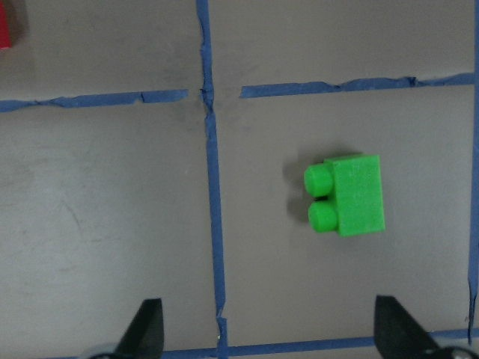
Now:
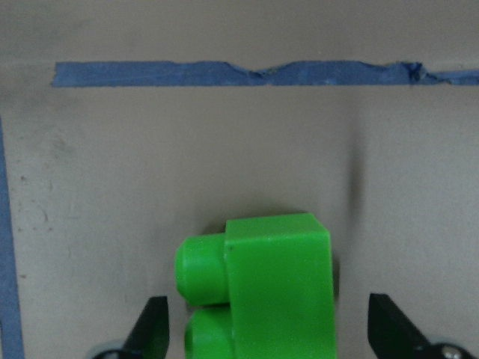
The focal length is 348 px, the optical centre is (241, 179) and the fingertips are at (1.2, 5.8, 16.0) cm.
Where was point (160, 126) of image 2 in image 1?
[291, 114]
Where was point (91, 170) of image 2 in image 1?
[258, 137]
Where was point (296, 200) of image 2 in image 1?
[356, 145]
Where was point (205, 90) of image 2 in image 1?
[312, 95]
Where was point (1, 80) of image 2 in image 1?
[215, 96]
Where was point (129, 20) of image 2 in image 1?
[276, 64]
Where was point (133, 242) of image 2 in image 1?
[277, 170]
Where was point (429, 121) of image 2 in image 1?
[420, 105]
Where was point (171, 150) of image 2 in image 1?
[296, 125]
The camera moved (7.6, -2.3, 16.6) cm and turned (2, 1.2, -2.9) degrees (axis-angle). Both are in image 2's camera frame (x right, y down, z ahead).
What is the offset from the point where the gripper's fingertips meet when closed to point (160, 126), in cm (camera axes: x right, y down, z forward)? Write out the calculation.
In image 1: (291, 114)
Lens distortion: small
Without the rotation = (291, 114) rotated by (-2, -1.2, 2.9) degrees = (286, 129)
Disparity in x = 286 - 160 = 126 px
Pixels from centre = 286 - 241 = 45 px
Depth = (focal length × move right - pixels from centre × move ahead) / disparity = (348 × 7.6 - 45 × 16.6) / 126 = (2644.8 - 747) / 126 = 1897.8 / 126 = 15.1 cm
Right of the camera = (x - centre x) × depth / focal length = (160 - 241) × 15.1 / 348 = -3.5 cm
Down from the camera = (y - centre y) × depth / focal length = (126 - 179) × 15.1 / 348 = -2.3 cm
From the fingertips = (right, down, depth) - fingertips = (-3.5, -2.3, 15.1) - (1.2, 5.8, 16.0) = (-4.7, -8.1, -0.9) cm
Would closing now pinch that exact spot? no
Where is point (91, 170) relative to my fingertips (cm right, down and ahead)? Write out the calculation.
In image 1: (258, 137)
Lens distortion: small
Without the rotation = (258, 137) rotated by (-2, -1.2, 2.9) degrees = (252, 150)
Disparity in x = 252 - 91 = 161 px
Pixels from centre = 252 - 241 = 11 px
Depth = (focal length × move right - pixels from centre × move ahead) / disparity = (348 × 7.6 - 11 × 16.6) / 161 = (2644.8 - 182.6) / 161 = 2462.2 / 161 = 15.3 cm
Right of the camera = (x - centre x) × depth / focal length = (91 - 241) × 15.3 / 348 = -6.6 cm
Down from the camera = (y - centre y) × depth / focal length = (170 - 179) × 15.3 / 348 = -0.4 cm
From the fingertips = (right, down, depth) - fingertips = (-6.6, -0.4, 15.3) - (1.2, 5.8, 16.0) = (-7.8, -6.2, -0.7) cm
Would closing now pinch that exact spot? no
